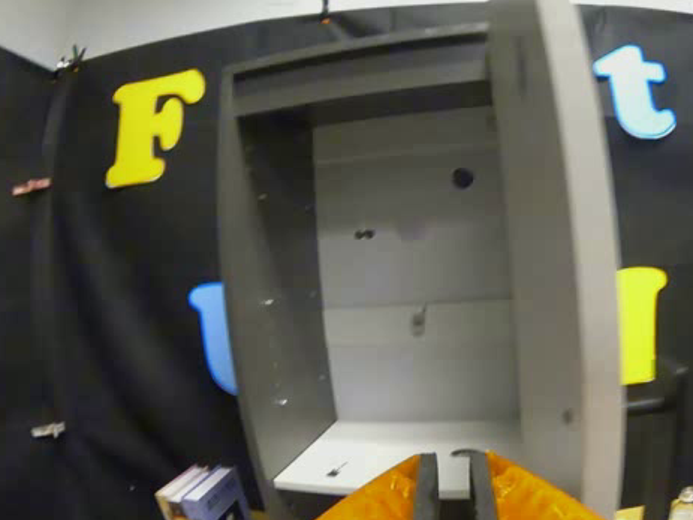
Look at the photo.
### Checking: how far is the small box at pixel <210, 516> from my camera right now?
[A] 69.7 centimeters
[B] 39.5 centimeters
[C] 22.4 centimeters
[A] 69.7 centimeters

### So which is further, the surface at <282, 418> or the tall grey shoe cabinet at pixel <377, 286>?
[A] the tall grey shoe cabinet at pixel <377, 286>
[B] the surface at <282, 418>
[A] the tall grey shoe cabinet at pixel <377, 286>

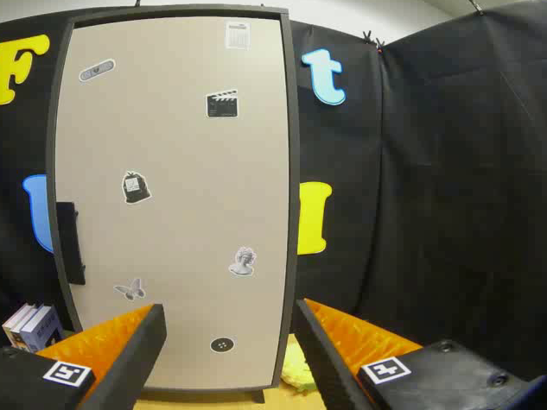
### Checking: how far is the surface at <392, 252> from my camera right now?
[A] 58.9 centimeters
[B] 113.8 centimeters
[C] 15.8 centimeters
[D] 30.5 centimeters
[B] 113.8 centimeters

### So which is further, the surface at <267, 295> or the shoe cabinet at pixel <176, 201>?
[A] the shoe cabinet at pixel <176, 201>
[B] the surface at <267, 295>
[B] the surface at <267, 295>

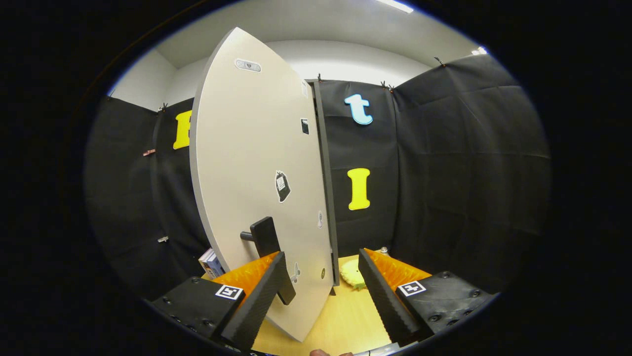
### Checking: how far is the surface at <449, 159> from my camera right now?
[A] 38.9 centimeters
[B] 12.2 centimeters
[C] 21.8 centimeters
[D] 69.5 centimeters
[D] 69.5 centimeters

### So which is further, the surface at <439, 104> or the surface at <403, 189>?
[A] the surface at <403, 189>
[B] the surface at <439, 104>
[A] the surface at <403, 189>

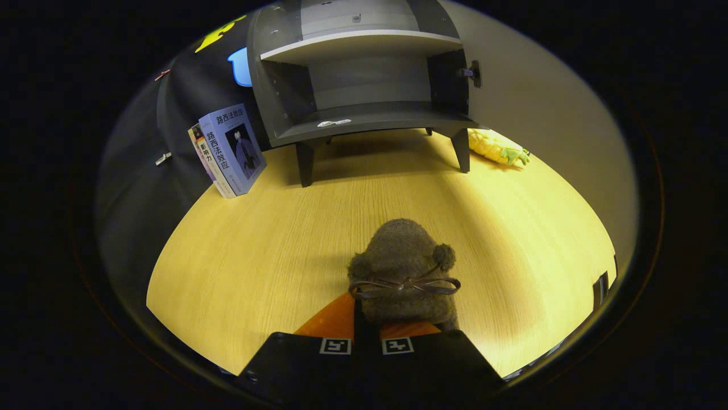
### Checking: how far is the surface at <254, 125> from my camera right now?
[A] 105.7 centimeters
[B] 224.8 centimeters
[C] 49.7 centimeters
[C] 49.7 centimeters

### So which is further, the surface at <288, 189> or the open cabinet at pixel <364, 119>?
[A] the open cabinet at pixel <364, 119>
[B] the surface at <288, 189>
[B] the surface at <288, 189>

